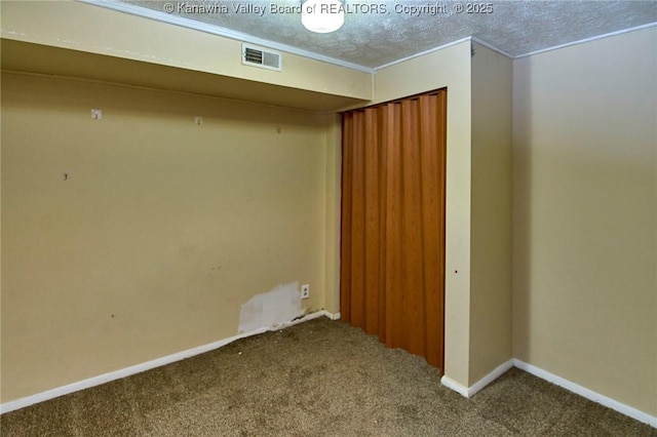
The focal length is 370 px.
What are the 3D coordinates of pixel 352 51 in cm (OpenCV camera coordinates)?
(16, -111, 246)

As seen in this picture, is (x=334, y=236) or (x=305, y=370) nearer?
(x=305, y=370)

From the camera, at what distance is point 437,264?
257 cm

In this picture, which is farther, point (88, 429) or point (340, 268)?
point (340, 268)

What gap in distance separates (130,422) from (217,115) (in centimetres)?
209

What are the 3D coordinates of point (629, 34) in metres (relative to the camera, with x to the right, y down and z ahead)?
(1.69, -1.03, 2.06)

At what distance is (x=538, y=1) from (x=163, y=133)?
236 cm

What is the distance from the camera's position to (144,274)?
2588 millimetres

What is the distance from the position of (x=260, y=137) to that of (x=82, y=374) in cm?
208

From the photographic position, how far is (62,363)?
2.32 meters

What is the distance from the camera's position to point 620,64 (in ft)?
6.93

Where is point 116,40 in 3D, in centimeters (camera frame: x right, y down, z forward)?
(-106, -89, 184)

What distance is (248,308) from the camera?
10.2ft

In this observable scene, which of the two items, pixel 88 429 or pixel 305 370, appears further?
pixel 305 370

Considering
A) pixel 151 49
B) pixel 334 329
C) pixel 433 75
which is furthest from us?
pixel 334 329

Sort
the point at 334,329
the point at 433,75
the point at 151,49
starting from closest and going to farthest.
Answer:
the point at 151,49 → the point at 433,75 → the point at 334,329

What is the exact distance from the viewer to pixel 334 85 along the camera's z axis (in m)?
2.65

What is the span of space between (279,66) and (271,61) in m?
0.06

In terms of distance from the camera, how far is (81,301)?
237 cm

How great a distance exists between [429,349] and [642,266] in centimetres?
137

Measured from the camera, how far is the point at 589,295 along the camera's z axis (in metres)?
2.29

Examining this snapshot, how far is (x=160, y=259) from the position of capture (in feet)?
8.67

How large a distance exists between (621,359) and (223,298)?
2.70 m
